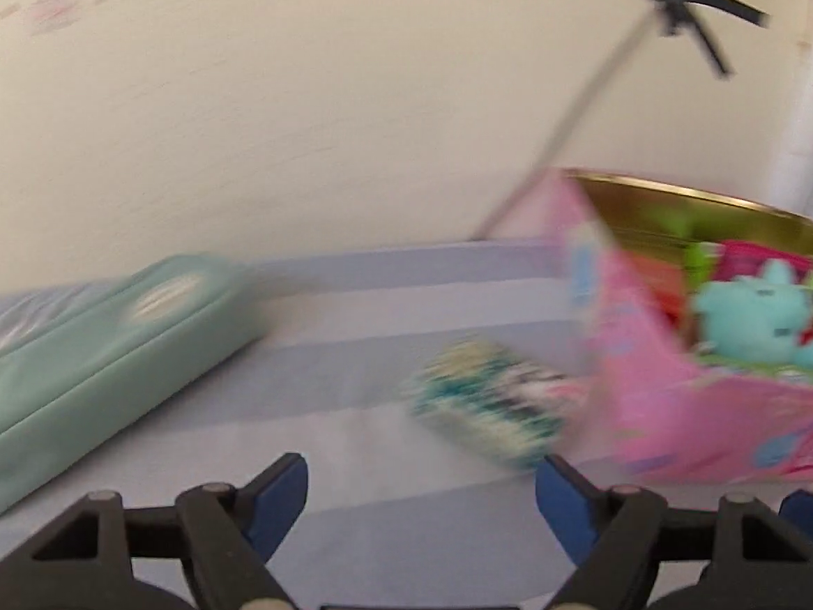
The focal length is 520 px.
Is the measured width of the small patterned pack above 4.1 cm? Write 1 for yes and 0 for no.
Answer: 1
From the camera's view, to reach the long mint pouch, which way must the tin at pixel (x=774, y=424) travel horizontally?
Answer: left
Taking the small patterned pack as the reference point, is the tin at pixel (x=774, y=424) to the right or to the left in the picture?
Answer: right
